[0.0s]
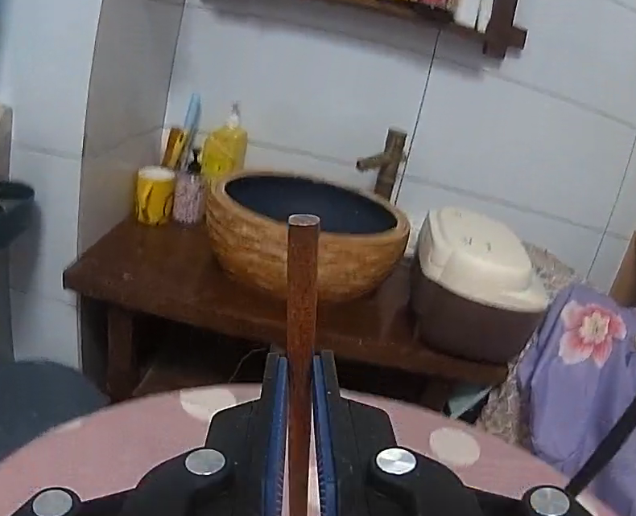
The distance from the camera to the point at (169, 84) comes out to 108 centimetres.
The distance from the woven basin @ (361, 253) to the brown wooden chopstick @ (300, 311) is 68 centimetres.
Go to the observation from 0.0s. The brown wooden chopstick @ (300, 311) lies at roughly 11 centimetres from the camera.
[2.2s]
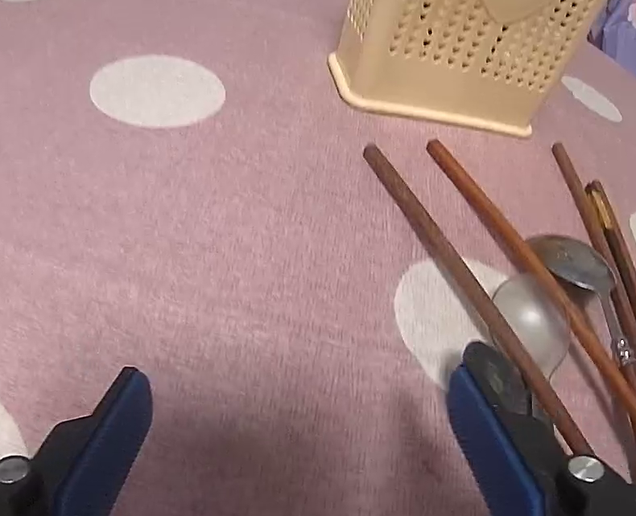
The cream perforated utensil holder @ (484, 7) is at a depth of 22 centimetres.
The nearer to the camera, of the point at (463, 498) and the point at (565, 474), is the point at (565, 474).
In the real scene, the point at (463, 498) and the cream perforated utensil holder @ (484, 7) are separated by 22 centimetres, point to point.
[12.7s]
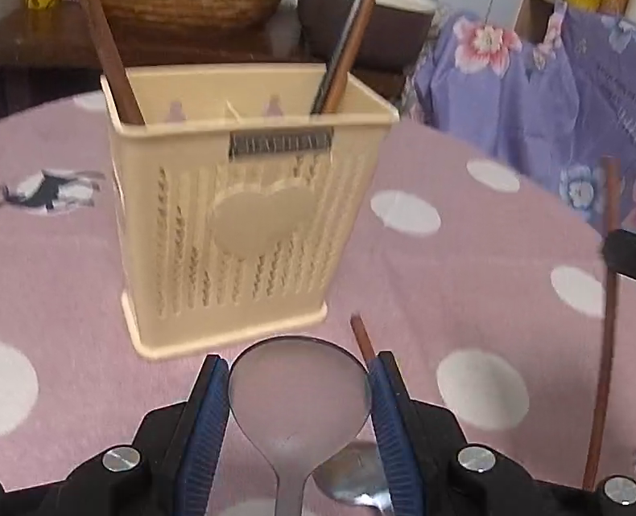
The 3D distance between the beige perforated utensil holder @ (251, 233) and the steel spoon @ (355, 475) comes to 14 centimetres.
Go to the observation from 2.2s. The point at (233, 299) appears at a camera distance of 16 centimetres.
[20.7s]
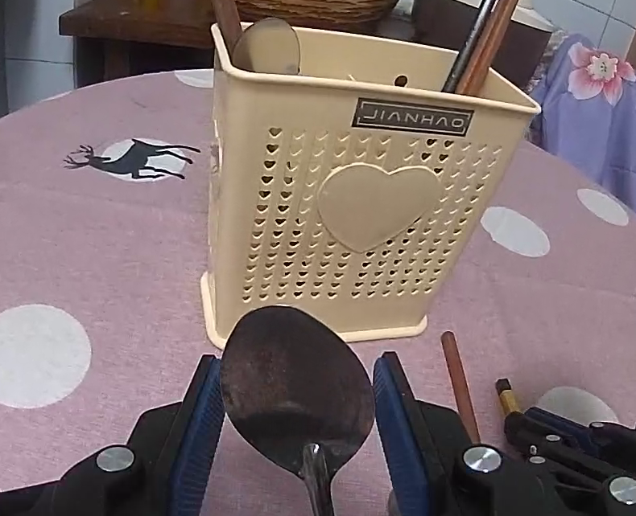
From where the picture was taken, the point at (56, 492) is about 7 centimetres away.
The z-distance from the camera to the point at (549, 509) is 7 centimetres.
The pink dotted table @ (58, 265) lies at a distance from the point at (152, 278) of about 6 centimetres.
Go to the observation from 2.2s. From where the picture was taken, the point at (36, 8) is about 26 centimetres away.
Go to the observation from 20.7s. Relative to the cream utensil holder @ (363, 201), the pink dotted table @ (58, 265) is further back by 7 centimetres.
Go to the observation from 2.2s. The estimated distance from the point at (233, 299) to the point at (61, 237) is 7 centimetres.
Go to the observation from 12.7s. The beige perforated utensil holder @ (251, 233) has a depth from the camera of 25 centimetres.
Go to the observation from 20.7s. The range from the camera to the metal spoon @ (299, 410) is 11 centimetres.
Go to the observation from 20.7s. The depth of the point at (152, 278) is 28 centimetres.
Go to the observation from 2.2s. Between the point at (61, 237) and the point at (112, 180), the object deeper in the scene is the point at (112, 180).
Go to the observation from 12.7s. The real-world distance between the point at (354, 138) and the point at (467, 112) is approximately 65 centimetres.
